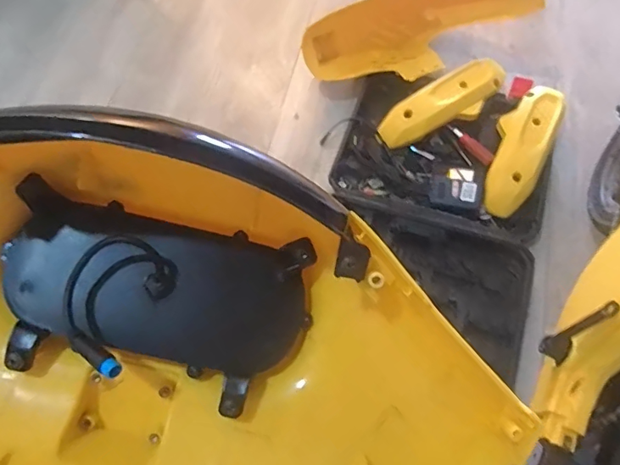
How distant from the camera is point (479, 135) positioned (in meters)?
1.059

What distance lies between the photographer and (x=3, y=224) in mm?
262

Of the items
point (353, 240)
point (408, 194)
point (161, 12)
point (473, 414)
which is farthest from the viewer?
point (161, 12)

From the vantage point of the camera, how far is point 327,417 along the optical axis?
0.266 m

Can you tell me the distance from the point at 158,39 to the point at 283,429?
3.904 feet

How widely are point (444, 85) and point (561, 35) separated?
0.389 meters

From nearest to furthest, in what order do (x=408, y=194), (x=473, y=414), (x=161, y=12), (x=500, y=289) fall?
(x=473, y=414), (x=500, y=289), (x=408, y=194), (x=161, y=12)

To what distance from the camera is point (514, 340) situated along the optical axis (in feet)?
2.745

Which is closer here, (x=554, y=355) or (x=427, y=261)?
(x=554, y=355)

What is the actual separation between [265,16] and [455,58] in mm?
479

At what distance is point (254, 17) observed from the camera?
1.239m

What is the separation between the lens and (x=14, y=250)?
264mm

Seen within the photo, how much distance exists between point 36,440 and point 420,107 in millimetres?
919

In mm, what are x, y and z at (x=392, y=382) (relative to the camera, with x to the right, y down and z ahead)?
(44, 80, 263)

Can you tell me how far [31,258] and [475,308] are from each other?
2.545 feet

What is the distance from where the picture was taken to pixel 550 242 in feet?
3.150

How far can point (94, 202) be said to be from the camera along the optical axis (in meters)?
0.275

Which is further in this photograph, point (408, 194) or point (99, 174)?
point (408, 194)

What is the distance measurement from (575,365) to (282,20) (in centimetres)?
102.1

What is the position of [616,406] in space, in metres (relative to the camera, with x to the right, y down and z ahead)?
(0.350, 0.199, 0.559)

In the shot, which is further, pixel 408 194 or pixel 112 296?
pixel 408 194

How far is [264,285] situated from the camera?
0.905 feet

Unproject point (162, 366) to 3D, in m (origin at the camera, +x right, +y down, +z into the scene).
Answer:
(-0.079, 0.072, 0.266)
